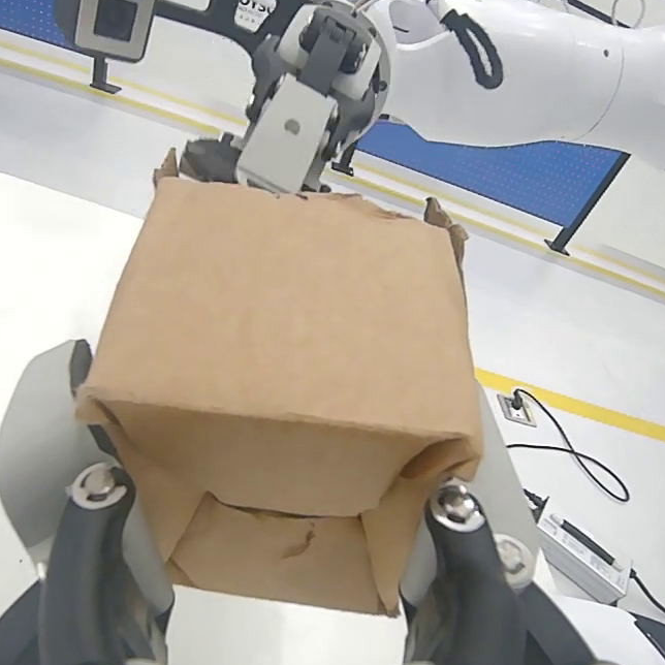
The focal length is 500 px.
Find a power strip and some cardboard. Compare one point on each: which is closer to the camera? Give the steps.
Power strip: pixel (599, 572), depth ≈ 115.3 cm
Cardboard: pixel (278, 383), depth ≈ 9.0 cm
Depths: 9.0 < 115.3
Answer: cardboard
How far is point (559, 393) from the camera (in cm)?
186.1
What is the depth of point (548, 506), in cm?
128.3
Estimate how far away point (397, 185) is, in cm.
304.3
